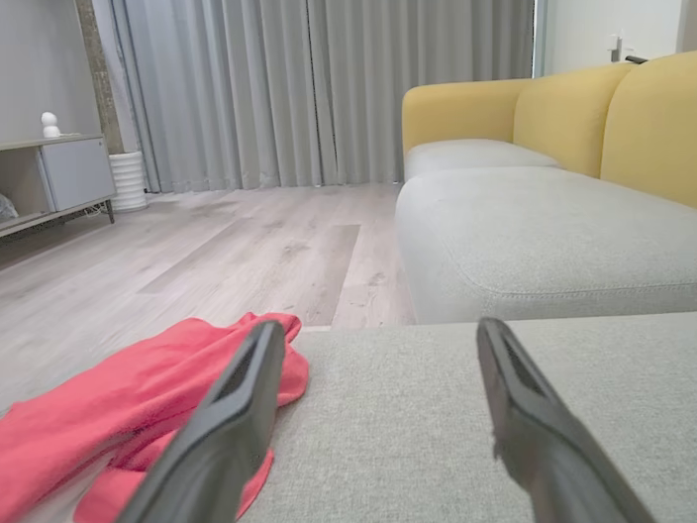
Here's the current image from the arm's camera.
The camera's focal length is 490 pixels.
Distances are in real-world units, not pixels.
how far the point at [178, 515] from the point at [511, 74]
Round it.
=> About 3.8 meters.
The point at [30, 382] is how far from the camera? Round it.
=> About 1.2 meters.
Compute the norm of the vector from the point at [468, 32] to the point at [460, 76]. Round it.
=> About 0.3 meters.
